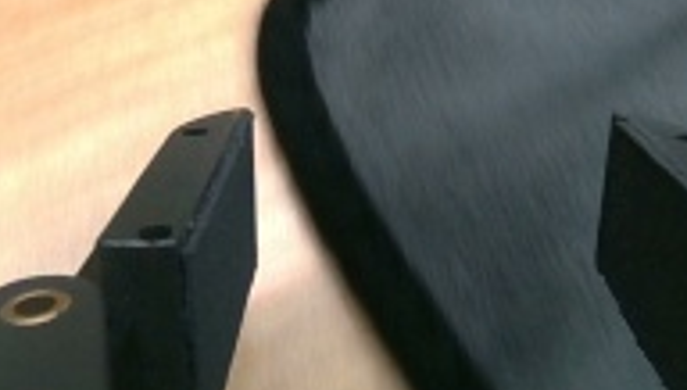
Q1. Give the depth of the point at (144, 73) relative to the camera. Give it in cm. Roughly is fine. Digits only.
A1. 14

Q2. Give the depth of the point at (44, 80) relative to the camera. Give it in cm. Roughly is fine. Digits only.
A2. 14

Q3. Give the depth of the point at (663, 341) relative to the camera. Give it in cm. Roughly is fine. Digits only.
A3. 9

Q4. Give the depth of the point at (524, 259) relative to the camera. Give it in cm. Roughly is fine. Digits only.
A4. 13

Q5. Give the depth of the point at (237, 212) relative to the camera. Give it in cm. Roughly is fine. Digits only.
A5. 9

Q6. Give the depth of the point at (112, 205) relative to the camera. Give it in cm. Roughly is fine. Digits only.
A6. 13

